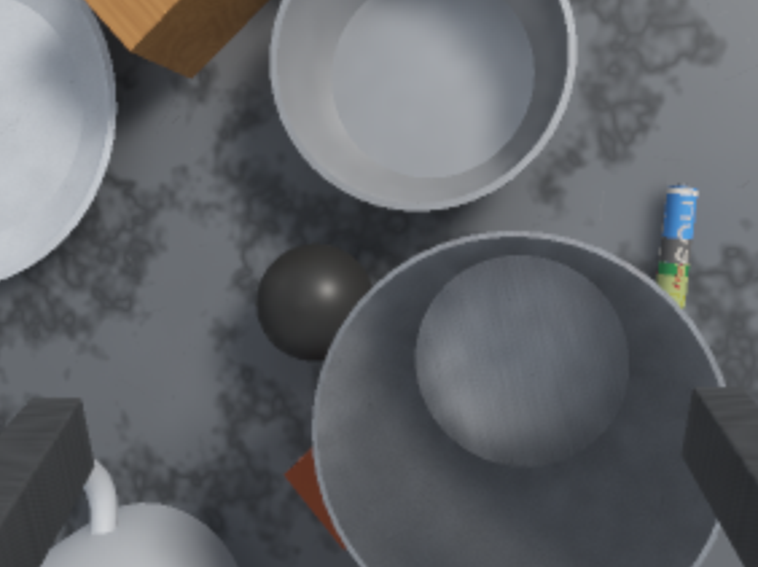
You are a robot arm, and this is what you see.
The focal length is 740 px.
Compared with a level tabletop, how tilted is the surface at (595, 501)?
About 85 deg

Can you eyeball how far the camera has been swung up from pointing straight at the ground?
About 12 deg

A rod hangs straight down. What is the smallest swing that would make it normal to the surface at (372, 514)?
About 88 deg

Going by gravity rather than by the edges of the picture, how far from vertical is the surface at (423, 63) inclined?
About 90 deg

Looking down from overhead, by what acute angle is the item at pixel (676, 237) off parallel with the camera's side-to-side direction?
About 84 deg

